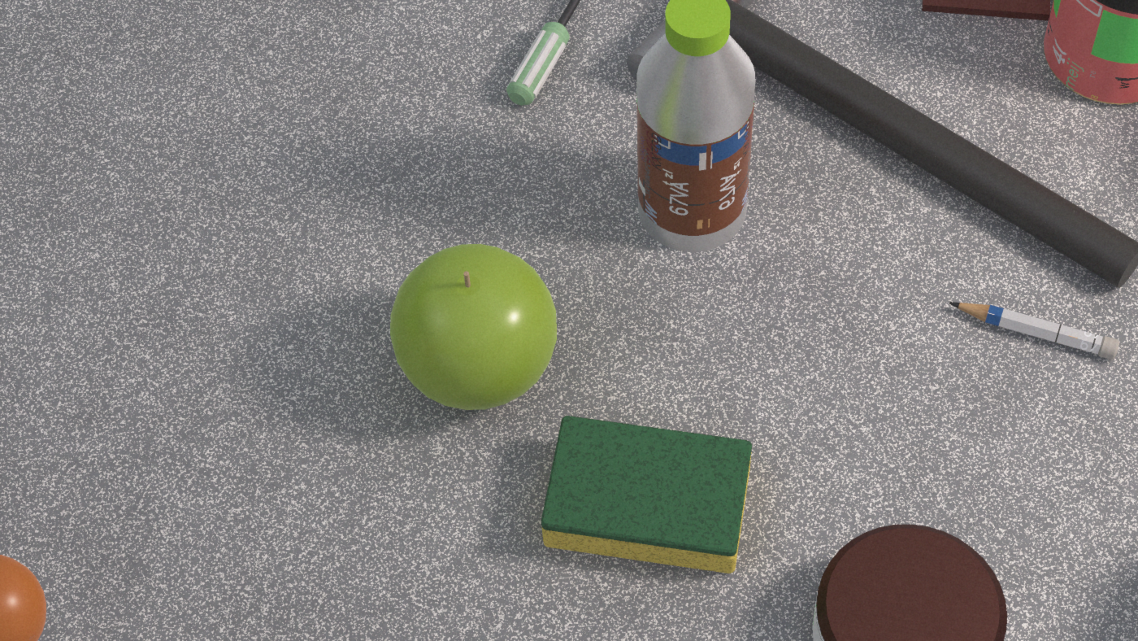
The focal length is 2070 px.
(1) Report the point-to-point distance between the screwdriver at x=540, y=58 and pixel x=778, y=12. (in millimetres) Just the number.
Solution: 139
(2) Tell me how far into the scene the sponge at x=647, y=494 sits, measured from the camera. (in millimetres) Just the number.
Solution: 968
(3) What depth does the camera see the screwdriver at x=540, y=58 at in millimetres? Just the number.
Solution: 1119
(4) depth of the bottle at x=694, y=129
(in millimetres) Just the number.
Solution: 981
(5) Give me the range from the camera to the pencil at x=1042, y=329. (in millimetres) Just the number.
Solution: 1026
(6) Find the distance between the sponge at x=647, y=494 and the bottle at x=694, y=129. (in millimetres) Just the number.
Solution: 174
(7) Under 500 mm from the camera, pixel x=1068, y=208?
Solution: no
